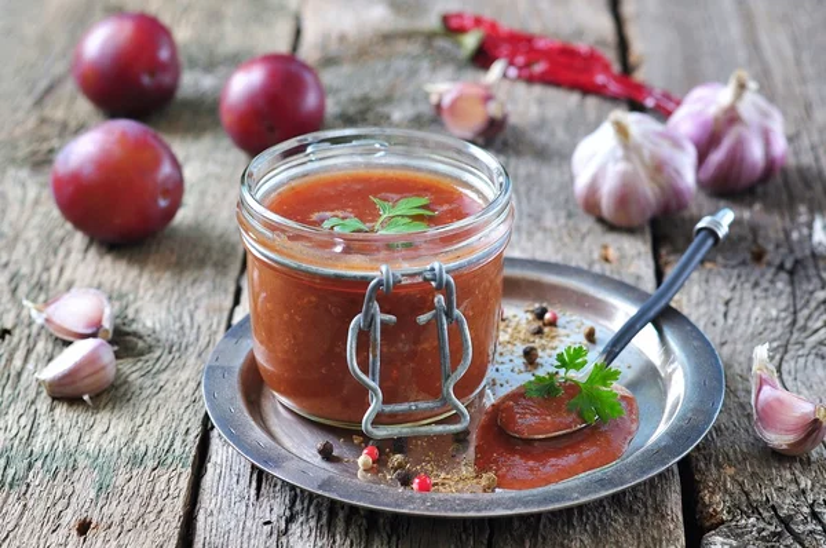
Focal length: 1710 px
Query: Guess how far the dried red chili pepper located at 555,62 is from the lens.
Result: around 87 cm
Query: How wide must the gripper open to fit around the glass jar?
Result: around 9 cm
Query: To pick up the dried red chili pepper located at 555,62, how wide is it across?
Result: around 2 cm
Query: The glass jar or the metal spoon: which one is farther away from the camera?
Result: the metal spoon
